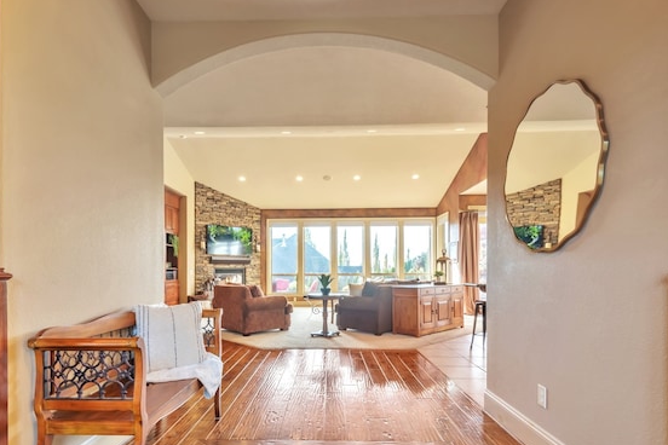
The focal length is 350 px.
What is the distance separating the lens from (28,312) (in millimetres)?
1530

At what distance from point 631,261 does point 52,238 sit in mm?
2637

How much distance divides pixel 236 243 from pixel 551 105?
25.0 feet

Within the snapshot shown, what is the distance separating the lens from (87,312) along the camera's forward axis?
1.89 metres

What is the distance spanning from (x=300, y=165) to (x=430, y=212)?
4.01 meters

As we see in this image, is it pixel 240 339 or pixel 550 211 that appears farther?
pixel 240 339

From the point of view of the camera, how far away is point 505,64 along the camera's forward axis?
258cm

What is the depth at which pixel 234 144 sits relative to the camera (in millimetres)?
6865

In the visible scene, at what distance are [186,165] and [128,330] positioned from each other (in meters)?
5.72

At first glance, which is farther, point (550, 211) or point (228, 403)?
point (228, 403)

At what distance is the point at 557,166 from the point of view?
6.62 ft

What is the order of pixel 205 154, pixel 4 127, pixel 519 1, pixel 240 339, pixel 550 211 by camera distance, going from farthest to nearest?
pixel 205 154
pixel 240 339
pixel 519 1
pixel 550 211
pixel 4 127

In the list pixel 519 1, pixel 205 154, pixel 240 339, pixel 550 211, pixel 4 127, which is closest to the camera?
pixel 4 127

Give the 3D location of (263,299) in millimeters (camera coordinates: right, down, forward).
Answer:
(-1152, 1245, 5594)

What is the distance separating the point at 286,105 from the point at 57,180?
289cm

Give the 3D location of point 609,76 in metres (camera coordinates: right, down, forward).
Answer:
(1.26, -0.67, 1.68)

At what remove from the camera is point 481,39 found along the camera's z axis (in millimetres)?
2678

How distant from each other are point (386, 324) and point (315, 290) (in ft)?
13.5

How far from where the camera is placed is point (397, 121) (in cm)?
444

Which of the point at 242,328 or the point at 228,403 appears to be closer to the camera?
the point at 228,403

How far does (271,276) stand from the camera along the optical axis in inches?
382

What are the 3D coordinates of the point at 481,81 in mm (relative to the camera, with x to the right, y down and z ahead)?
(1119, -1075, 2764)

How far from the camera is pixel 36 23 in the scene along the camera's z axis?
1.63 meters
